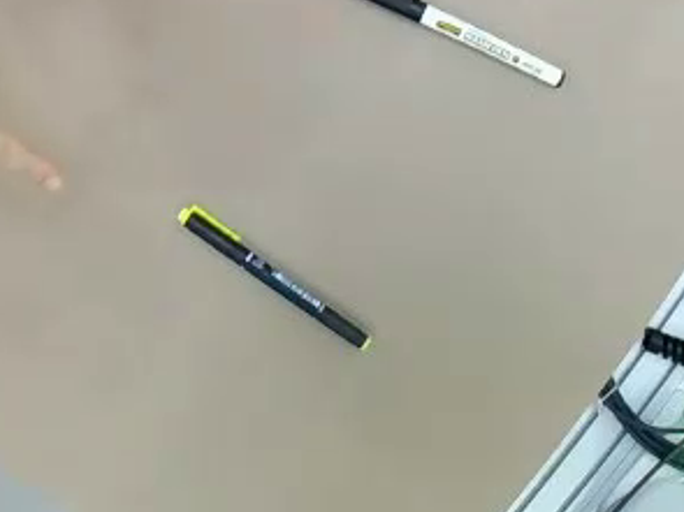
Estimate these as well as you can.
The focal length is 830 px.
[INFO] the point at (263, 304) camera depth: 51 cm
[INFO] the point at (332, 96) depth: 51 cm
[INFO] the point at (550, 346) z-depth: 51 cm
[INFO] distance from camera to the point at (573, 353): 51 cm
